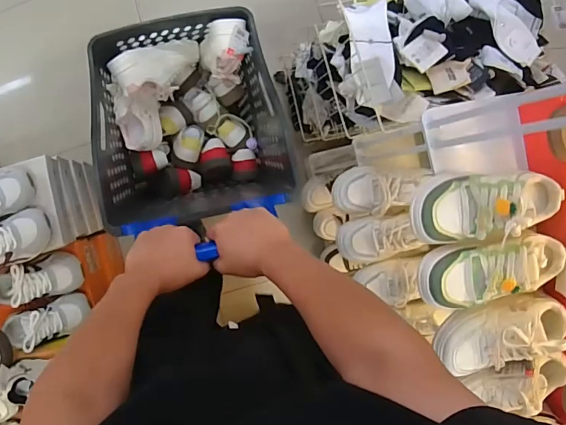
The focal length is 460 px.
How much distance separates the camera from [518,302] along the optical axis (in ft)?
2.085

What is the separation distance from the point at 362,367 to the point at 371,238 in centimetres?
53.4

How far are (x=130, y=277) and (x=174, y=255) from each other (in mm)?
81

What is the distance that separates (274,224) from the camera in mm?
618

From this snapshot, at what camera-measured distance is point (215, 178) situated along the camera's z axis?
1.187 meters

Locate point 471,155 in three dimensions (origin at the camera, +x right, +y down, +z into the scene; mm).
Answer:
(293, -91, 667)

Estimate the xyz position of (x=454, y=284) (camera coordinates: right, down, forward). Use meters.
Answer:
(0.239, 0.095, 0.601)

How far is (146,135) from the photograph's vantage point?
3.475ft

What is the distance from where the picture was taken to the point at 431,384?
33.2 centimetres

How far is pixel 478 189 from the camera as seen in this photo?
1.935 ft

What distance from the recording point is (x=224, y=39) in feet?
3.140

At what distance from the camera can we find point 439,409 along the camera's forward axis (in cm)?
30.9

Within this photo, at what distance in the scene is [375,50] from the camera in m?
0.773

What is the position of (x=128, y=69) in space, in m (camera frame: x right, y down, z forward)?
(-0.339, -0.327, 0.952)
